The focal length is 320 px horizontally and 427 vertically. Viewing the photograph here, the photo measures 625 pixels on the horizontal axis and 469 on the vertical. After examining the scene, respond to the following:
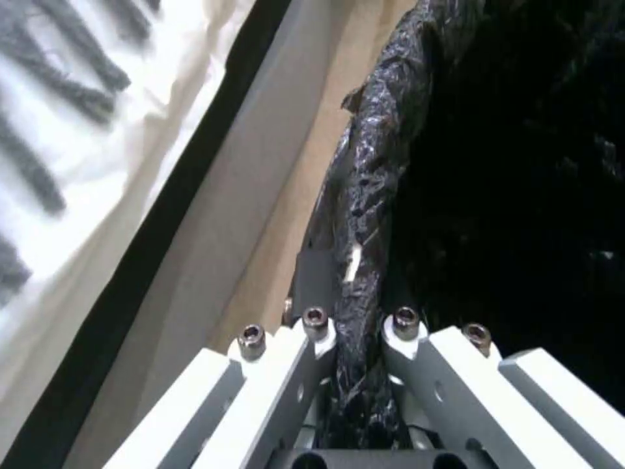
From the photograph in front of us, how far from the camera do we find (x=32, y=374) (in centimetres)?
28.1

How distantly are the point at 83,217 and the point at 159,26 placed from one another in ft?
0.598

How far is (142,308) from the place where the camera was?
0.453 meters

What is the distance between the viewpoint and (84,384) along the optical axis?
0.343 m

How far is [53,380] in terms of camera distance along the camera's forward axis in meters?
0.312

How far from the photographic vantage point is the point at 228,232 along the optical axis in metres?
0.603

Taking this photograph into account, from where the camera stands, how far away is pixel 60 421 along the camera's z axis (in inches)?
12.76

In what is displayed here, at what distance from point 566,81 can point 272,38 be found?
26.30 inches

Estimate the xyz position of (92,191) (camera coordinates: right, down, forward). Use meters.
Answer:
(-0.211, -0.033, 0.302)

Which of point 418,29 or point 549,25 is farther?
point 549,25

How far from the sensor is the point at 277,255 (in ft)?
2.134

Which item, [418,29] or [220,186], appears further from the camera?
[220,186]

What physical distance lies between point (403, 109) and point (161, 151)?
1.136 feet

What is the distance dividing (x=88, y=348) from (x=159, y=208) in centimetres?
15.1

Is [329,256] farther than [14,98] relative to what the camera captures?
No

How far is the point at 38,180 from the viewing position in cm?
26.8

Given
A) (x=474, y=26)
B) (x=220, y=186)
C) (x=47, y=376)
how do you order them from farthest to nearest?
(x=220, y=186), (x=47, y=376), (x=474, y=26)

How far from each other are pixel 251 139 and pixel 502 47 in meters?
0.547

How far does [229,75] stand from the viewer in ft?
1.873

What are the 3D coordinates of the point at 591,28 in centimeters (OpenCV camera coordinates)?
(13.0, -7.3, 14.9)

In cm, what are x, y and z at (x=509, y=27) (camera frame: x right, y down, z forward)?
(8.7, -7.0, 14.0)

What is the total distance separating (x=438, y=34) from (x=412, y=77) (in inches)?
0.86

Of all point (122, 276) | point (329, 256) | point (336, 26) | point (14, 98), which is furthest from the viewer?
point (336, 26)
